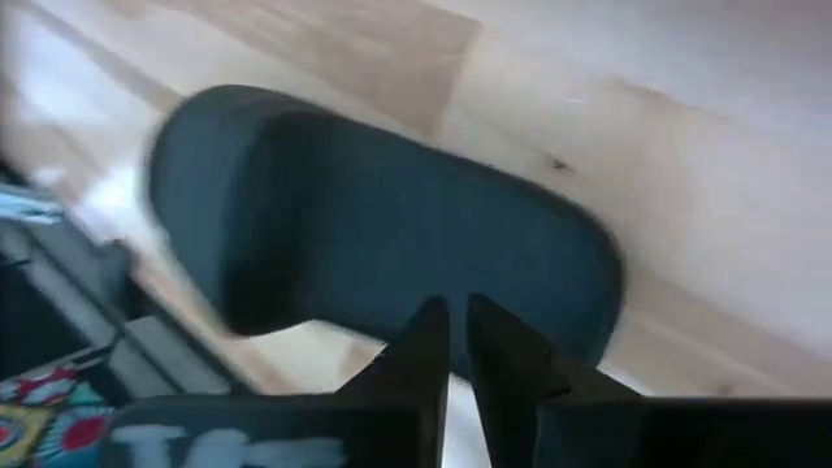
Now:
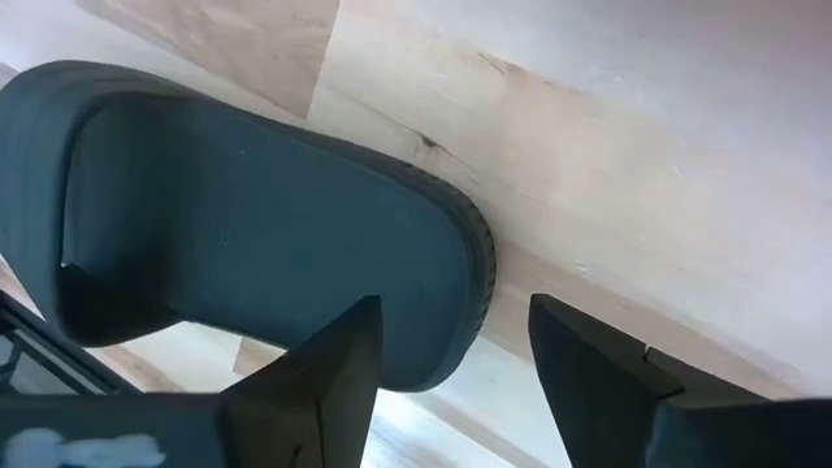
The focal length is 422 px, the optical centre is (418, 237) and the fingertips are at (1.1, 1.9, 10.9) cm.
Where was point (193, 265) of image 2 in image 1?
[325, 268]
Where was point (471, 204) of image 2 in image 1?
[605, 226]
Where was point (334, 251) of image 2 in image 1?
[463, 263]
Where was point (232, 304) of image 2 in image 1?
[352, 306]
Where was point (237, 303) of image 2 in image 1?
[361, 305]
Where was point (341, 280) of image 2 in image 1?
[466, 291]
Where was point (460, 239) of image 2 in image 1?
[596, 259]
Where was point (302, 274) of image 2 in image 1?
[427, 283]
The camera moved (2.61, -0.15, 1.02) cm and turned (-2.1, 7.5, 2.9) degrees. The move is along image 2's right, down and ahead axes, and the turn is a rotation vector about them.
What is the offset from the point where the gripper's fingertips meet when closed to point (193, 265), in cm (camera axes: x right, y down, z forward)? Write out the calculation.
Match in image 1: (325, 268)
Lens distortion: small
With the camera's turn undone = (325, 268) rotated by (2.1, -7.5, -2.9) degrees = (267, 260)
Parallax in x = 267 - 193 = 74 px
Pixels from centre = 267 - 418 = -151 px
Depth = (focal length · move right - pixels from centre · move ahead) / parallax = (422 · 2.61 - (-151) · 1.02) / 74 = (1101.42 - (-154.02)) / 74 = 1255.44 / 74 = 17.0 cm
Right of the camera = (x - centre x) · depth / focal length = (193 - 418) · 17.0 / 422 = -9.1 cm
Down from the camera = (y - centre y) · depth / focal length = (265 - 237) · 17.0 / 422 = 1.1 cm
Offset = (right, down, depth) - fingertips = (-9.1, 1.1, 17.0) - (1.1, 1.9, 10.9) = (-10.2, -0.8, 6.1) cm
Would the fingertips close on that exact spot? no
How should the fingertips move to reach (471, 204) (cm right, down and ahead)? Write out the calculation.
Match in image 1: (605, 226)
Lens distortion: small
With the camera's turn undone = (605, 226) rotated by (2.1, -7.5, -2.9) degrees = (541, 204)
Parallax in x = 541 - 471 = 70 px
Pixels from centre = 541 - 418 = 123 px
Depth = (focal length · move right - pixels from centre · move ahead) / parallax = (422 · 2.61 - 123 · 1.02) / 70 = (1101.42 - 125.46) / 70 = 975.96 / 70 = 13.9 cm
Right of the camera = (x - centre x) · depth / focal length = (471 - 418) · 13.9 / 422 = 1.7 cm
Down from the camera = (y - centre y) · depth / focal length = (204 - 237) · 13.9 / 422 = -1.1 cm
Offset = (right, down, depth) - fingertips = (1.7, -1.1, 13.9) - (1.1, 1.9, 10.9) = (0.6, -3.0, 3.0) cm
Would the fingertips close on that exact spot? no
